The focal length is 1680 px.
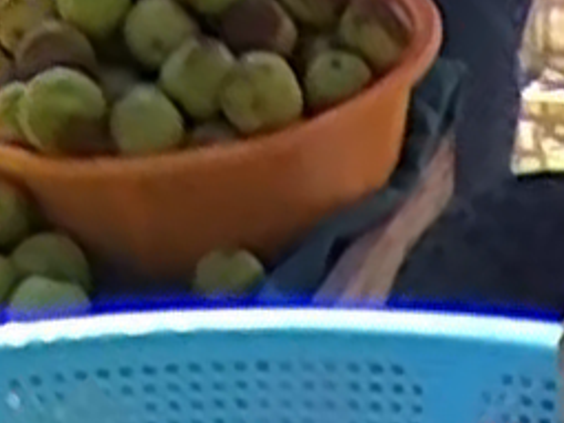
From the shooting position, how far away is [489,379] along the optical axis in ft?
1.325

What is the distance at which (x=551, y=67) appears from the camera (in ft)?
6.334

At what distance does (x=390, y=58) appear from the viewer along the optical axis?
850mm

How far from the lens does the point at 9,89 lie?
0.828m

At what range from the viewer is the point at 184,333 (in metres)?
0.422

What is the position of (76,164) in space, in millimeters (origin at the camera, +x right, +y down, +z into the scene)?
(-98, -22, 803)

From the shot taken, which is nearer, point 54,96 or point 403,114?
point 54,96

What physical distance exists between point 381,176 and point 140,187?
0.463 feet

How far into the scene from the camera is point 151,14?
2.829 ft

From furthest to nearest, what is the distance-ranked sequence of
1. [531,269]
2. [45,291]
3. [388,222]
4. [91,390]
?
1. [388,222]
2. [45,291]
3. [531,269]
4. [91,390]

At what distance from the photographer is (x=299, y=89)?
81.5 cm

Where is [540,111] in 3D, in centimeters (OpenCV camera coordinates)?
(23.9, -9.1, 155.9)

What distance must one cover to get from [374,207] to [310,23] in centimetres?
10.1

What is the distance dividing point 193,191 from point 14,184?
0.102 metres

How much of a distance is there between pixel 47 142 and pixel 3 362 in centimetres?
39.6

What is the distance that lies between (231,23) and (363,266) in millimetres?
139

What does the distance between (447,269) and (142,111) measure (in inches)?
9.09

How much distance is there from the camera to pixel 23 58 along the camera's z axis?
847 mm

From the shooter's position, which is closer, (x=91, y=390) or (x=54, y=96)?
(x=91, y=390)

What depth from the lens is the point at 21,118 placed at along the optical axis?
2.651 feet

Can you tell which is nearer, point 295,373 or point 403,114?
point 295,373

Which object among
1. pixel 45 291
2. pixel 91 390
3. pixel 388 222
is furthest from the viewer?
pixel 388 222

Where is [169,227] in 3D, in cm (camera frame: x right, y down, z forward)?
(-5.5, 0.8, 81.6)
